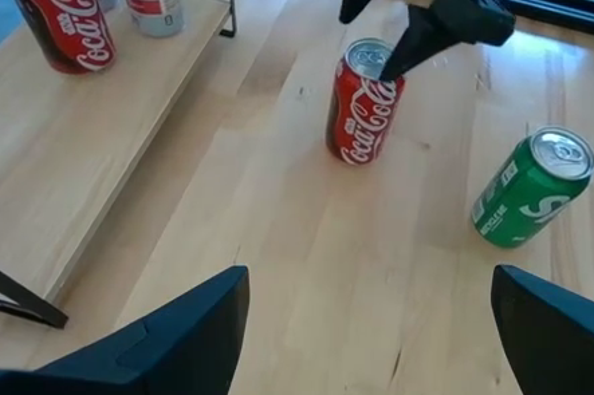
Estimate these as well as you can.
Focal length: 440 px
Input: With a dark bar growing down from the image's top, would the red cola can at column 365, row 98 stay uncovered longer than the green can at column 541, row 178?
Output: no
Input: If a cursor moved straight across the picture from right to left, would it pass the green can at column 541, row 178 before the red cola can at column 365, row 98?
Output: yes
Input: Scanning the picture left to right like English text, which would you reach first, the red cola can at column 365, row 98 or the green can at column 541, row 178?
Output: the red cola can
